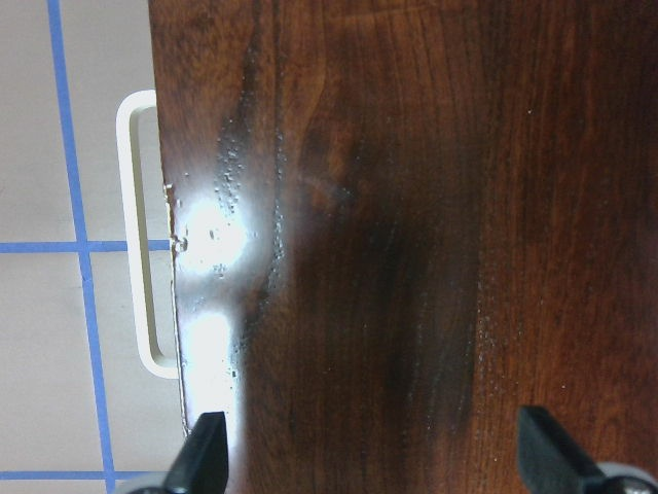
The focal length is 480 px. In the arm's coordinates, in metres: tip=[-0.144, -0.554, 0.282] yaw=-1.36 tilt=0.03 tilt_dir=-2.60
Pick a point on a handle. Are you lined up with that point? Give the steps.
Handle: at (162, 365)
Going straight down, the gripper lands at: (356, 342)
Offset right in the picture ≈ -0.115 m
Offset up in the picture ≈ -0.030 m
Picture right, in the arm's axes = (cos(yaw), sin(yaw)) = (cos(-1.36), sin(-1.36)) = (0.209, -0.978)
Picture up, in the arm's axes = (-sin(yaw), cos(yaw)) = (0.978, 0.209)
Move = offset right · picture right + offset up · picture up = -0.115 · (0.209, -0.978) + (-0.030) · (0.978, 0.209) = (-0.053, 0.106) m
New position = tip + move = (-0.144, -0.554) + (-0.053, 0.106) = (-0.197, -0.448) m
Length of the move = √((-0.053)² + 0.106²) = 0.119 m
Lined up (within 0.02 m)? 0.119 ≥ 0.02, so no
